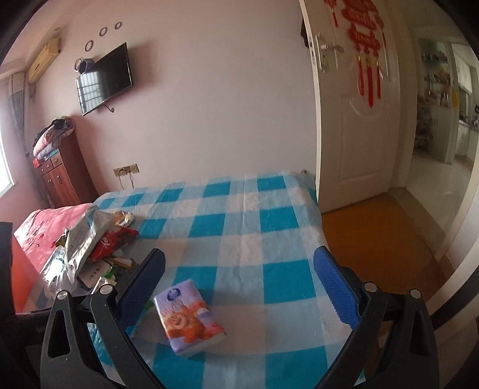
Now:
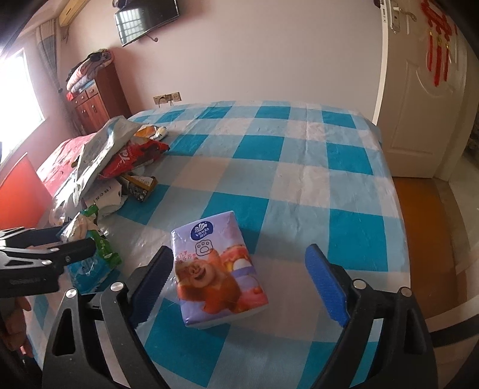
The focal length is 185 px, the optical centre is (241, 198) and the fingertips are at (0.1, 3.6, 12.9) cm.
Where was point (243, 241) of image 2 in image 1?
[201, 297]
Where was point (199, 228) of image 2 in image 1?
[172, 293]
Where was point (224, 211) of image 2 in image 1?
[186, 279]
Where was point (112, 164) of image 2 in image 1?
[97, 249]
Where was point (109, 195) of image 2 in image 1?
[100, 273]
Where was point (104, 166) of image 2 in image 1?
[91, 251]
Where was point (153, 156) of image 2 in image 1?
[127, 240]
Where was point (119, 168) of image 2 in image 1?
[103, 252]
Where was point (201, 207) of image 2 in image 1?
[171, 279]
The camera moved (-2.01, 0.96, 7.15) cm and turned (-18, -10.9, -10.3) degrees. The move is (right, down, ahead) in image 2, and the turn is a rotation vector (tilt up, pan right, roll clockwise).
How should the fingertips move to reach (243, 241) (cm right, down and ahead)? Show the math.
In image 1: (201, 297)
Lens distortion: too large to triangulate
Depth ≈ 12.1 cm
Right of the camera = (x - centre x) × depth / focal length = (243 - 241) × 12.1 / 185 = 0.1 cm
Down from the camera = (y - centre y) × depth / focal length = (241 - 198) × 12.1 / 185 = 2.8 cm
Offset = (right, down, depth) - fingertips = (0.1, 2.8, 12.1) - (0.1, 3.6, 12.9) = (0.0, -0.8, -0.8) cm
Would the fingertips close on that exact spot? yes
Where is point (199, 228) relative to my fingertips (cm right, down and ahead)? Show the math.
In image 1: (172, 293)
Lens distortion: too large to triangulate
Depth ≈ 12.8 cm
Right of the camera = (x - centre x) × depth / focal length = (199 - 241) × 12.8 / 185 = -2.9 cm
Down from the camera = (y - centre y) × depth / focal length = (228 - 198) × 12.8 / 185 = 2.1 cm
Offset = (right, down, depth) - fingertips = (-2.9, 2.1, 12.8) - (0.1, 3.6, 12.9) = (-3.0, -1.5, -0.1) cm
Would the fingertips close on that exact spot? maybe
